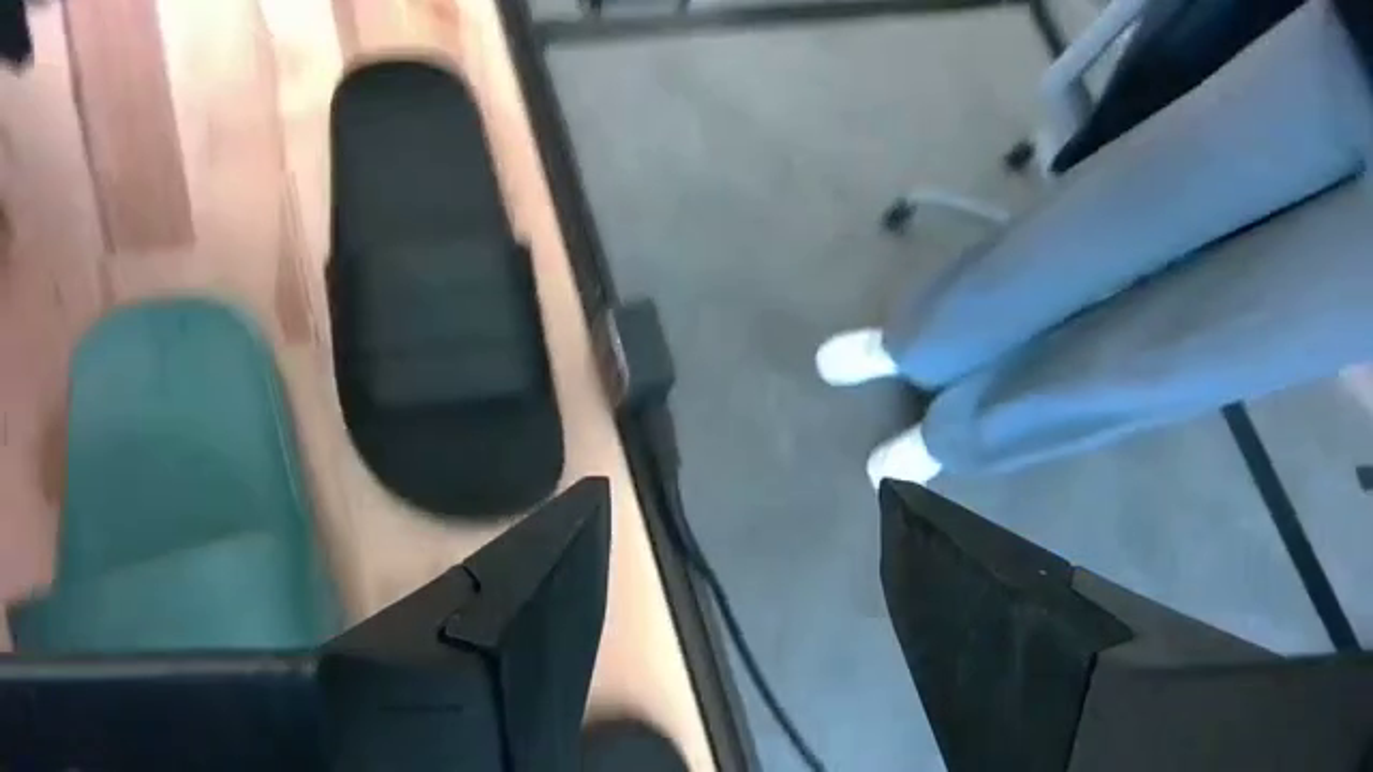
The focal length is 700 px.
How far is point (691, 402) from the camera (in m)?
1.325
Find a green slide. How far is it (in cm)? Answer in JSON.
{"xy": [194, 571], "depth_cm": 25.2}
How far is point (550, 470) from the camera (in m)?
0.343
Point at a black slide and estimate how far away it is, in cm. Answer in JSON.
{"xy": [440, 357], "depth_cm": 31.1}
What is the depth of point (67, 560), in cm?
27.8
